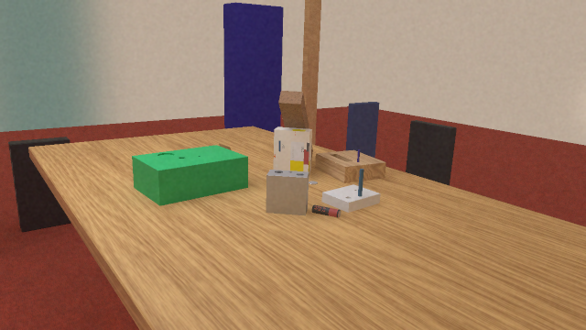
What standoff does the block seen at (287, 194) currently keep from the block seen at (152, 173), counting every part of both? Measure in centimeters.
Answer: 11.1
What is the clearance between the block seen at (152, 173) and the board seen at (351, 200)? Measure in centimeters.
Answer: 16.6
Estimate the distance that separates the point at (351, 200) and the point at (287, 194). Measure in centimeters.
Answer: 12.0
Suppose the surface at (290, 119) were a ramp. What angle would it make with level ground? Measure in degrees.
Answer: 43
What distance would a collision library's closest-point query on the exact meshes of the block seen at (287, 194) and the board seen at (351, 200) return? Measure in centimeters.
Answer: 4.7
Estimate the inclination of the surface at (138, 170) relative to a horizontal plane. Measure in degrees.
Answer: 90
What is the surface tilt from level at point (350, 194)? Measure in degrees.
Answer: 0
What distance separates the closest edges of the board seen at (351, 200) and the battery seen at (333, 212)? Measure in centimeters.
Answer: 2.5
